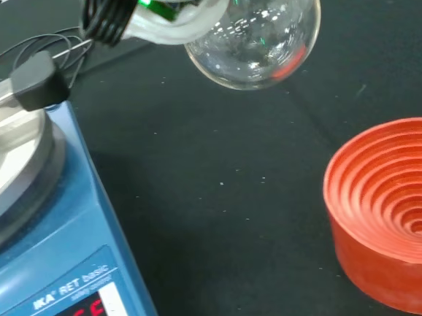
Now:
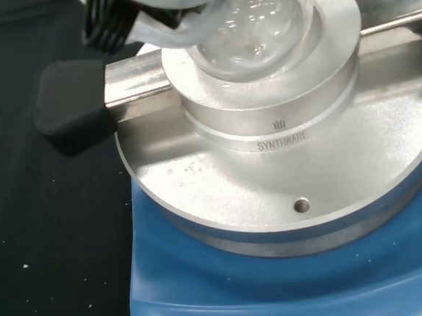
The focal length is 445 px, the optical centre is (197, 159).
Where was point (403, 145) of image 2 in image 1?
[4, 175]
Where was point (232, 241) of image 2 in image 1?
out of view
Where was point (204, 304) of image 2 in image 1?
out of view
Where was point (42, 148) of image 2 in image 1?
out of view
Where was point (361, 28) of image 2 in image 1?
out of view
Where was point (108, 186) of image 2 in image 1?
out of view
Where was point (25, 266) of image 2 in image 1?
out of view
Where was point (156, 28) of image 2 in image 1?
moved
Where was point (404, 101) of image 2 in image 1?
[13, 150]
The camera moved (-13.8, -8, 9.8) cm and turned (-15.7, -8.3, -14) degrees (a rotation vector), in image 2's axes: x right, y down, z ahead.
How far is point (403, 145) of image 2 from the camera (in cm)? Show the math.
In image 1: (4, 175)
Lens distortion: small
With the camera's turn undone = (4, 175) rotated by (15.7, 8.3, 14) degrees = (87, 15)
Shift in x = 87 - 403 = -316 px
Pixels from centre = 87 - 197 = -110 px
Depth = (focal length × move right - pixels from centre × move ahead) / shift = (445 × (-13.8) - (-110) × 9.8) / (-316) = (-6141 - (-1078)) / (-316) = -5063 / (-316) = 16.0 cm
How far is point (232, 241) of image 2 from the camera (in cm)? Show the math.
In image 1: out of view, so can't triangulate
Depth ≈ 18.1 cm
